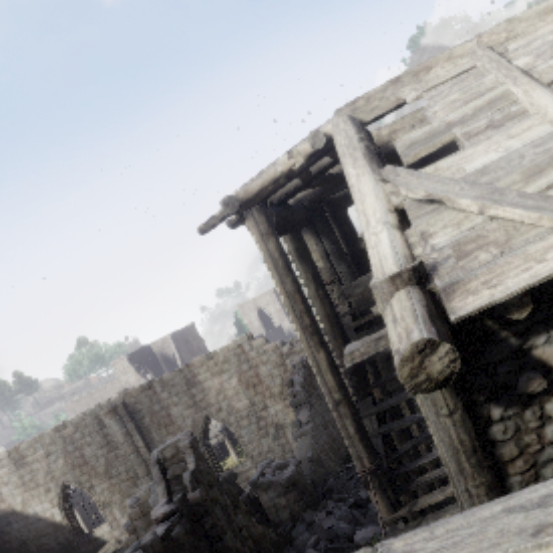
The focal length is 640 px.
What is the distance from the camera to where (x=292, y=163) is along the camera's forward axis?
11.3 meters

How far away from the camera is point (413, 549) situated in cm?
262

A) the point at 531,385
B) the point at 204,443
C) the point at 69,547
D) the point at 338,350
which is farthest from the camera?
the point at 69,547

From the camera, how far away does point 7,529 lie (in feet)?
120

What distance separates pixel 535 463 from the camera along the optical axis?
592 cm

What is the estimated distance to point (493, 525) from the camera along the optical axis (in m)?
2.43

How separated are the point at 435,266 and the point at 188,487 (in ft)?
41.1

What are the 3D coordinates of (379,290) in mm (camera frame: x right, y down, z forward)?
(1001, 140, 6150)

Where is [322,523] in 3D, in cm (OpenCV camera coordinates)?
(152, 794, 2043)

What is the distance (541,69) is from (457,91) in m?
1.30

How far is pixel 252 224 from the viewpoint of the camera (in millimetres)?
11546

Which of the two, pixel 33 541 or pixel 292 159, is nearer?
pixel 292 159

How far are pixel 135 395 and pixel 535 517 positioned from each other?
32886 millimetres

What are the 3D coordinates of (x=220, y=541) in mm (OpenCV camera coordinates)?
(-1342, 6759, 16716)

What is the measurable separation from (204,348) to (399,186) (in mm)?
60678

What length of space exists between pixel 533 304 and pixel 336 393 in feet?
19.5

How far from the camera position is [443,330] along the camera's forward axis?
5452 mm

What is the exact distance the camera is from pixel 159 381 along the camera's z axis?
33.7m

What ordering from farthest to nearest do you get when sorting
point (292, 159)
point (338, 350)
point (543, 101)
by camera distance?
point (338, 350) > point (292, 159) > point (543, 101)

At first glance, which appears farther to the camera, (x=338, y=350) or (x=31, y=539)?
(x=31, y=539)

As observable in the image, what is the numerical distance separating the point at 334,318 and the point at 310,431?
15034 mm

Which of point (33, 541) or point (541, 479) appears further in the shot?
point (33, 541)

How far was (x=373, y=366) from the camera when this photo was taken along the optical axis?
1579cm
